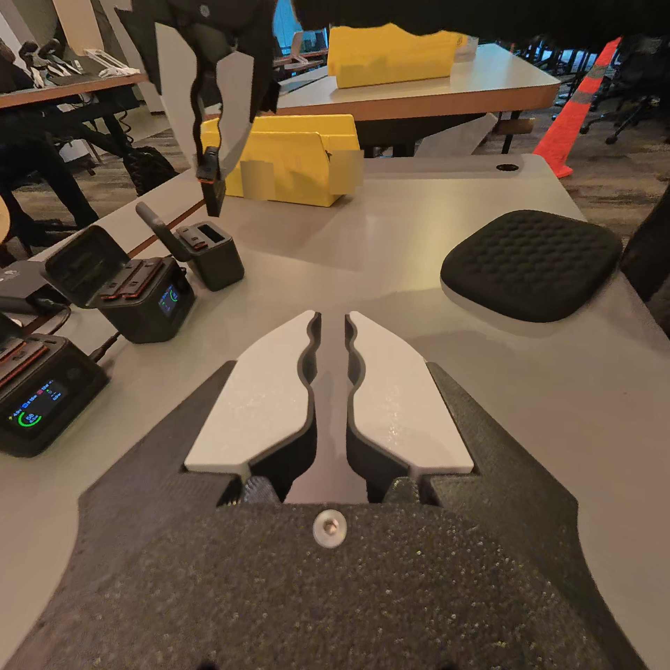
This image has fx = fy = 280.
[request] Estimate the distance between the camera and the surface at column 213, row 94. Use mm.
[reply] 1095 millimeters.
[request] what is distance between the surface at column 402, row 551 and the bin located at column 290, row 163
Use mm.
[reply] 479 millimeters.
[request] Estimate the extra distance from the camera to the surface at column 520, row 56 compared with the surface at column 514, row 183. Use mm.
[reply] 2780 millimeters.
[request] Which one is closer to the lens, the surface at column 185, row 337 or the bin located at column 290, row 163, in this image?
[reply] The surface at column 185, row 337.
[request] How far does the surface at column 187, row 332 sit from the surface at column 514, row 183 (mm)?
[reply] 518 millimeters.
